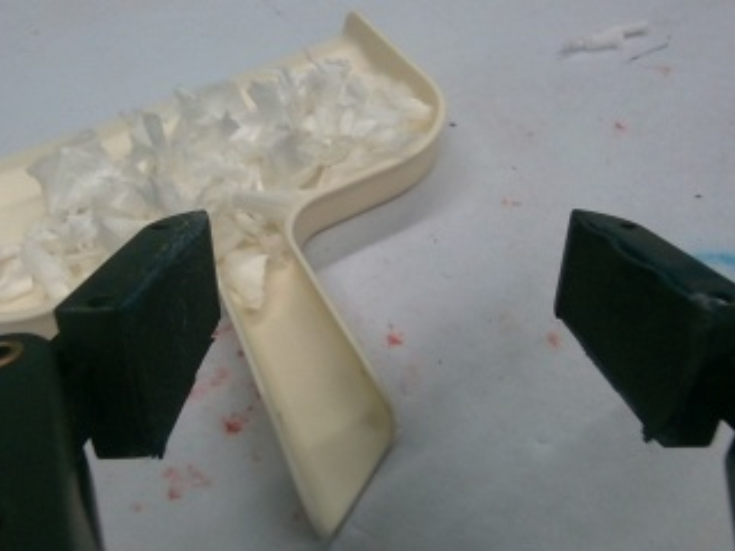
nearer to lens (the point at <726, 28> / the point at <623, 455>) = The point at <623, 455>
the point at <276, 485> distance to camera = 127 millimetres
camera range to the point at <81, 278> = 158 millimetres
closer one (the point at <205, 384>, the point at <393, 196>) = The point at <205, 384>
